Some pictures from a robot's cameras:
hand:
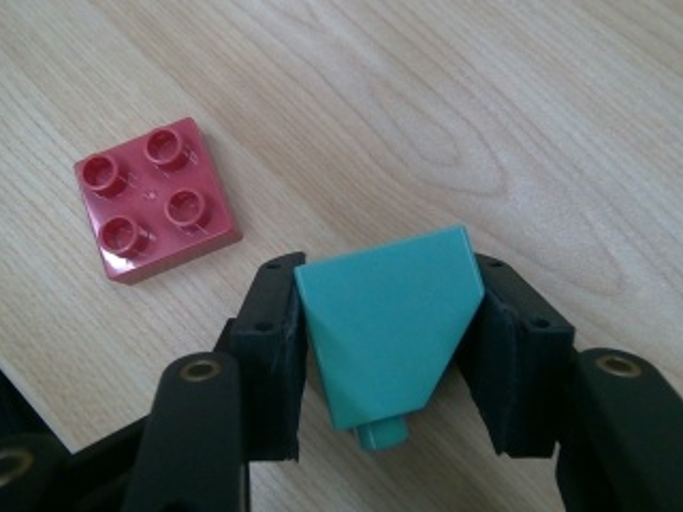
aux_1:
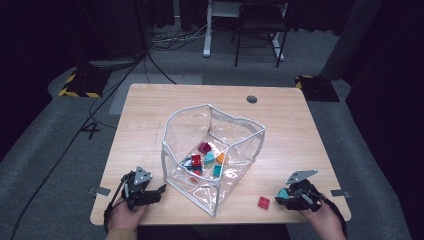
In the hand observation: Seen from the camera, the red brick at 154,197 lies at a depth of 10.9 cm.
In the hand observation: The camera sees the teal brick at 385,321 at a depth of 7.8 cm.
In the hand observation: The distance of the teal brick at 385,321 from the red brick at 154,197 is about 6.5 cm.
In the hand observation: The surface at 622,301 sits 11.0 cm from the camera.
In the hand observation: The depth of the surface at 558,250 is 11.3 cm.
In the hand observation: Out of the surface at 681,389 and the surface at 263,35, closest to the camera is the surface at 681,389.
